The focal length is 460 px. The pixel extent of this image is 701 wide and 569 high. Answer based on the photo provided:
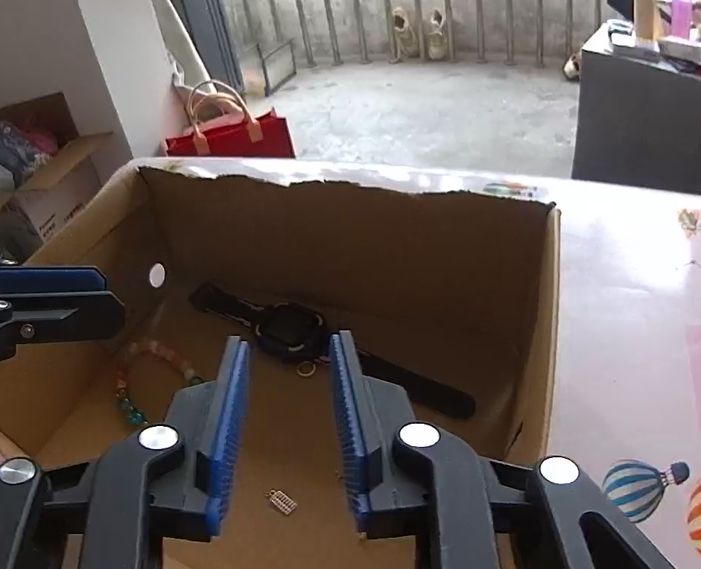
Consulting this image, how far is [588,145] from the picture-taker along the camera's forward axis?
3.523 feet

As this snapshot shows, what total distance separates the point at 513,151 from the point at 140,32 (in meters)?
1.154

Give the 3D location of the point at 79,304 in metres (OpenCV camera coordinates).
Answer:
(-0.106, 0.010, 0.158)

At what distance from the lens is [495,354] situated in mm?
280

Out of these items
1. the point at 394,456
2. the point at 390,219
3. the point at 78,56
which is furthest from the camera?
the point at 78,56

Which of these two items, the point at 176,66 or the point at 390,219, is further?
the point at 176,66

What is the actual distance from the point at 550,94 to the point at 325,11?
41.97 inches

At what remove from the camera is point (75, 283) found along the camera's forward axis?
0.166 m

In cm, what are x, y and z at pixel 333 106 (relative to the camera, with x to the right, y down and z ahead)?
(-5.7, -69.1, 169.8)

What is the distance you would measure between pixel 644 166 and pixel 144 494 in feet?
4.206

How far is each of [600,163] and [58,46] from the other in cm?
144.3

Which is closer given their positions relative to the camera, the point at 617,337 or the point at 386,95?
the point at 617,337

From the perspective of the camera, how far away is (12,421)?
22.5 centimetres

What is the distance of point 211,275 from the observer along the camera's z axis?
0.348m

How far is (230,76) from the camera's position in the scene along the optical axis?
5.131ft

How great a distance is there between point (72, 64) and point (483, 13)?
5.448 feet

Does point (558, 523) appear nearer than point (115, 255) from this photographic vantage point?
Yes

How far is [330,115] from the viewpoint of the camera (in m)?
1.643

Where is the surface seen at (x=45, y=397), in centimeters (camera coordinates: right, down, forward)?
(-19.8, 8.1, 24.9)

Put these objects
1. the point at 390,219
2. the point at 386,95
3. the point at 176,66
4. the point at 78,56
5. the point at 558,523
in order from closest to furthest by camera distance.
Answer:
1. the point at 558,523
2. the point at 390,219
3. the point at 78,56
4. the point at 176,66
5. the point at 386,95

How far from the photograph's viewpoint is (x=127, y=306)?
311mm

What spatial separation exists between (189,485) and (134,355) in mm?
266

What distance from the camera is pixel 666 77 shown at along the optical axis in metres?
0.796
